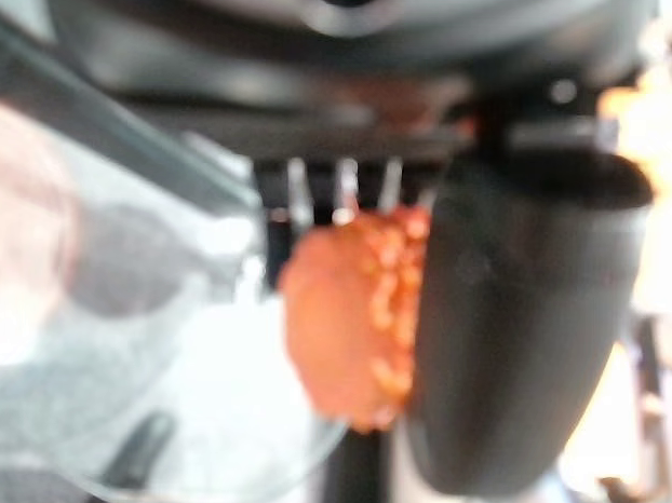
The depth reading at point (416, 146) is 7.3 centimeters.
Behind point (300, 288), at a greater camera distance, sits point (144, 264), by 45.4 centimeters.
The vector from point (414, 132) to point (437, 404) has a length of 5.7 centimeters.
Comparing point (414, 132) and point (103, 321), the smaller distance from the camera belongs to point (414, 132).
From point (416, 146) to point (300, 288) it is 7.2 centimeters.
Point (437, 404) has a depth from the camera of 6.9 centimeters.
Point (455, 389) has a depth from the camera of 6.3 centimeters.
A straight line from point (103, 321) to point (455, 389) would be 61.6 centimeters long.
